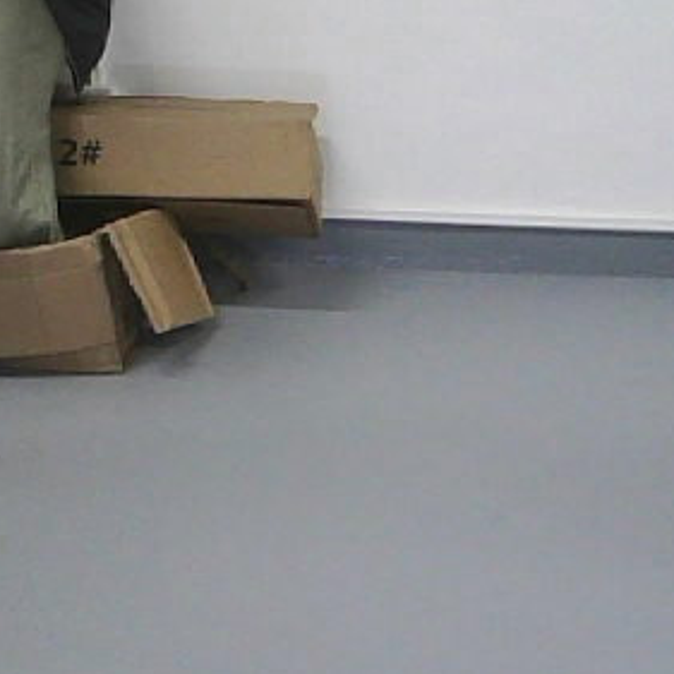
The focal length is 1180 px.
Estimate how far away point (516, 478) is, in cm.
188.8
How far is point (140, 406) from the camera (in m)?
2.08
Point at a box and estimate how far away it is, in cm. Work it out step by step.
Pixel: (231, 166)
Edge pixels: (185, 228), (188, 99)
Size in the image = √((188 - 185)² + (228 - 99)²) = 129 px
Physical size ≈ 25.5 cm
Depth = focal length × physical size / size in the image = 1180 × 25.5 / 129 = 233.3 cm
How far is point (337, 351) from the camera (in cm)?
227.8
